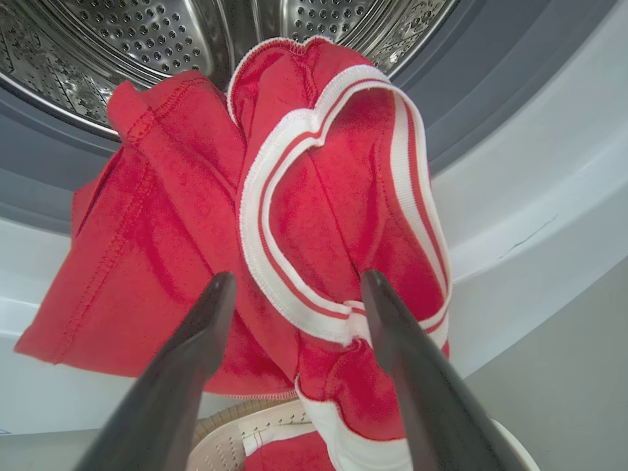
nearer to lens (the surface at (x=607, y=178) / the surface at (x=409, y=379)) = surface at (x=409, y=379)
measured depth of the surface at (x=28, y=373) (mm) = 216
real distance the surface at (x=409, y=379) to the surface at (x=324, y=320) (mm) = 60
